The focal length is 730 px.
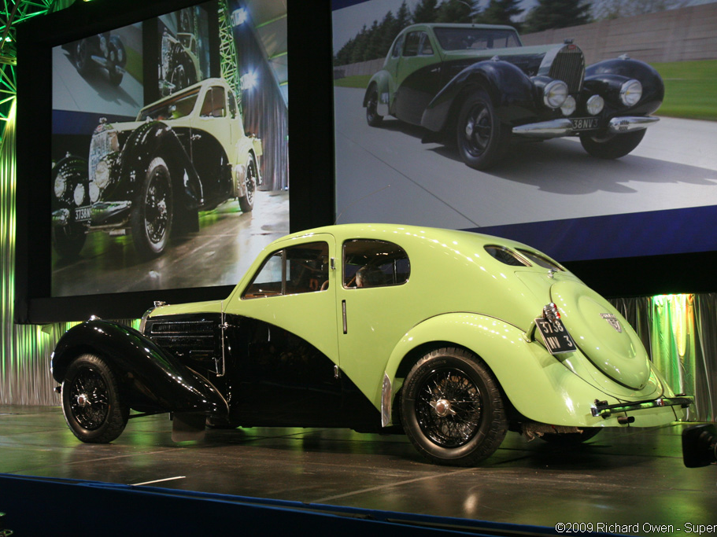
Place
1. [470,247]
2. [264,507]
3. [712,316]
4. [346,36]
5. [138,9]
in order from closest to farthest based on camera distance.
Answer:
1. [264,507]
2. [470,247]
3. [712,316]
4. [346,36]
5. [138,9]

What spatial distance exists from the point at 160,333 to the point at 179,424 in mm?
779

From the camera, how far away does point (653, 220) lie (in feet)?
21.4

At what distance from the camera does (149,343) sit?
5.38 metres

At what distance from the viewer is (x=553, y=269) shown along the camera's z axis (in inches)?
191

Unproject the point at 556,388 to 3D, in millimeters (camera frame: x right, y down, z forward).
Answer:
(1034, 626, 3821)

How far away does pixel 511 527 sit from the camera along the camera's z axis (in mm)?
2337

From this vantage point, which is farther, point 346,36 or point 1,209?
point 1,209

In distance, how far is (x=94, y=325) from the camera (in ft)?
18.4

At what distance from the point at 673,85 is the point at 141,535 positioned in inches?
227

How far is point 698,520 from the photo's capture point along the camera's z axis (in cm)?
270

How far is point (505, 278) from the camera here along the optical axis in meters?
4.17

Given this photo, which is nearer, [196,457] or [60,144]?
[196,457]

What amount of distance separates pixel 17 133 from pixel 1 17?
7.38 feet

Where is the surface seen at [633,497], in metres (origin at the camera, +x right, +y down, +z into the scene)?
(1.20, 1.00, 3.18)

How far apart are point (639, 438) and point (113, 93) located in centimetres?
891

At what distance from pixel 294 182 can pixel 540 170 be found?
116 inches

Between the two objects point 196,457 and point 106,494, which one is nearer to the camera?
point 106,494

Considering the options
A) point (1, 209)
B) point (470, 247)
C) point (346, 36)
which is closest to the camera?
point (470, 247)

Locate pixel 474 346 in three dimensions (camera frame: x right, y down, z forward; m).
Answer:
(0.64, 0.43, 4.03)

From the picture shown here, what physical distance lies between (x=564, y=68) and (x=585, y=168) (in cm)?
103

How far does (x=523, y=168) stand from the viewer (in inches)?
289

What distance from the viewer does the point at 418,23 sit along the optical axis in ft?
26.5
